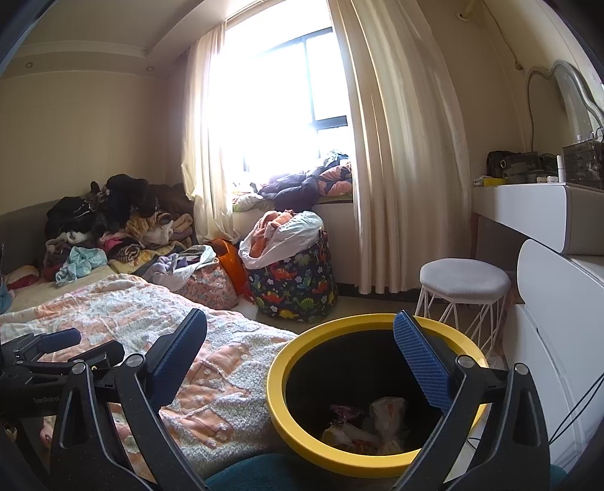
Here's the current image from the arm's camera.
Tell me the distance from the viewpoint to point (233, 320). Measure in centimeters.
41.5
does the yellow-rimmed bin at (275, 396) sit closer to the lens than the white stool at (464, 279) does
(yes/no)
yes
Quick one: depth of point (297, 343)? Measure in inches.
12.2
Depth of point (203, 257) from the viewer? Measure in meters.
1.457
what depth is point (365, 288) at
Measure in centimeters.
130.3
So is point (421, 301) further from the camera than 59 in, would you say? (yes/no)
no
